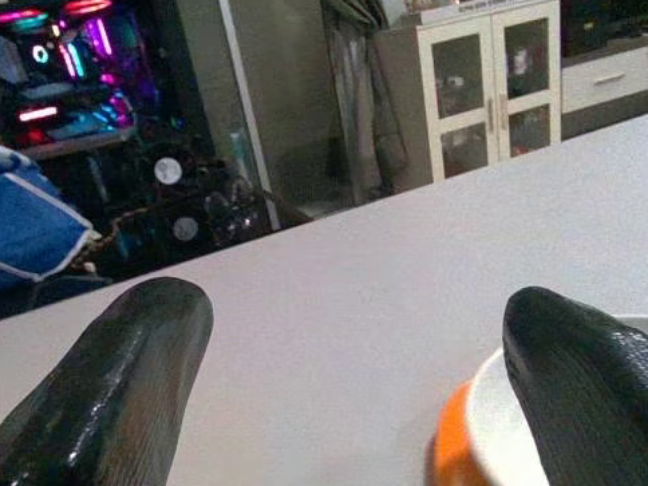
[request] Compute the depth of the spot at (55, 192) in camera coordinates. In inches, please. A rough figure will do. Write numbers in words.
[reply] Thirty-one inches
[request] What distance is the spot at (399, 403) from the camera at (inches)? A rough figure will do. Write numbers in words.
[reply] Thirteen inches
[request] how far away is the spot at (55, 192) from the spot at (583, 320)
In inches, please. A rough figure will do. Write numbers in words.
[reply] Thirty-two inches
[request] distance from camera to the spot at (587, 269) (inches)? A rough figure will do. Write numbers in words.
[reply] Eighteen inches
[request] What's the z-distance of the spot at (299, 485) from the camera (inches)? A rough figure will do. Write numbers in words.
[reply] Twelve inches
